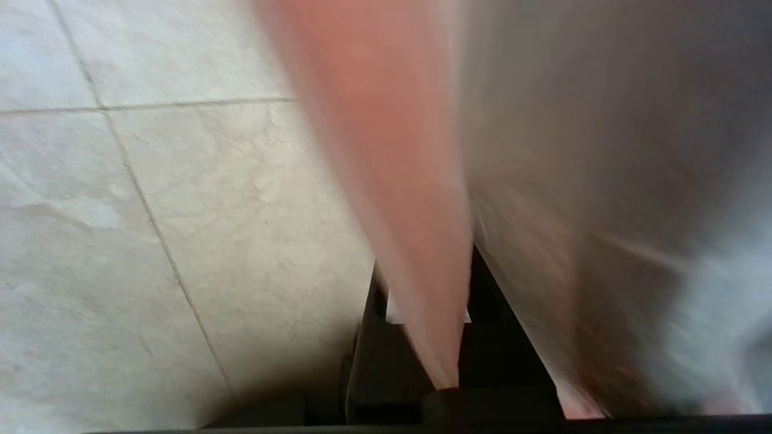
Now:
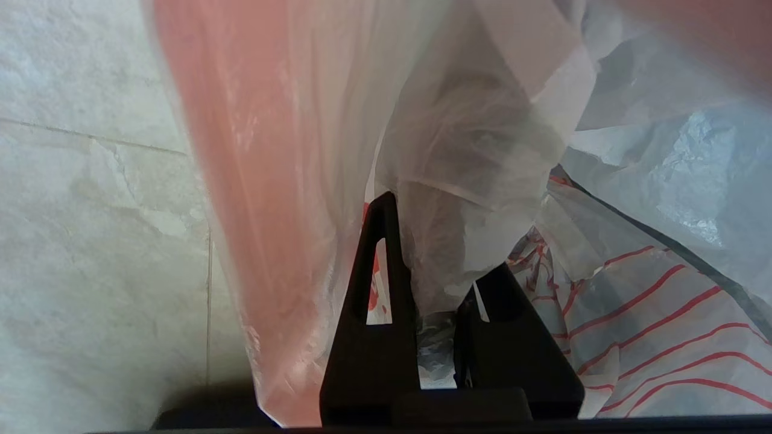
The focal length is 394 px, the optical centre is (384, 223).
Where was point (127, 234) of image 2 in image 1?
[53, 239]
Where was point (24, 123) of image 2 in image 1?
out of view
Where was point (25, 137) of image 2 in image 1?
out of view
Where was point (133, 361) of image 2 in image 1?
[141, 386]
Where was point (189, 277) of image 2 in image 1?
[152, 275]
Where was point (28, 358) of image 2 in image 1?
[31, 407]
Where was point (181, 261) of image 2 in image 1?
[133, 257]
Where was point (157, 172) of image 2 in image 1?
[42, 146]
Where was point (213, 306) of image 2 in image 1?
[196, 303]
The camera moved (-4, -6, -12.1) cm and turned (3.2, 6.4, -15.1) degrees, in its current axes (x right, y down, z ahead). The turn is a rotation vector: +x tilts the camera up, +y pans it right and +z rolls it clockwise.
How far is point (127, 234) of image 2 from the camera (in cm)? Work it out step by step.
Match in image 1: (53, 239)
Lens distortion: small
With the camera's turn undone = (53, 239) rotated by (-3.2, -6.4, 15.1) degrees = (-23, 161)
Shift in x = -23 - 127 = -150 px
Pixels from centre = -23 - 384 = -407 px
Depth = (focal length * move right - pixels from centre * move ahead) / shift = (394 * (-4) - (-407) * (-12.1)) / (-150) = (-1576 - 4924.7) / (-150) = -6500.7 / (-150) = 43.3 cm
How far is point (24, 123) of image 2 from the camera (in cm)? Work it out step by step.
Match in image 1: out of view, so can't triangulate
Depth: about 35.1 cm
